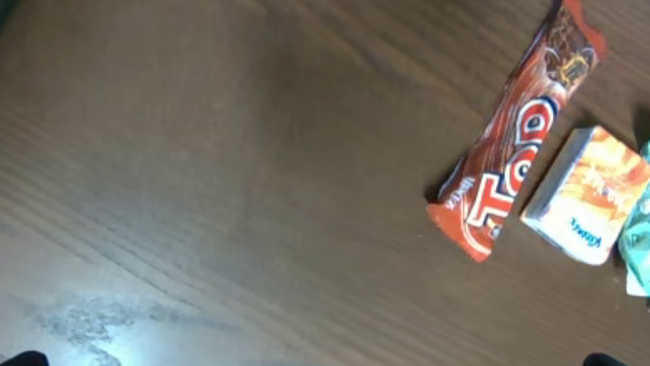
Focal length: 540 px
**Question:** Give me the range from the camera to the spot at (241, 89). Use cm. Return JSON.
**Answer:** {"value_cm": 33.4}

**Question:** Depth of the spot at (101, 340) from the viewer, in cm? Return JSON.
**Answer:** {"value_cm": 31.6}

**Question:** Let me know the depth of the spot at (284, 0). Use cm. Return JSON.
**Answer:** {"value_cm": 34.0}

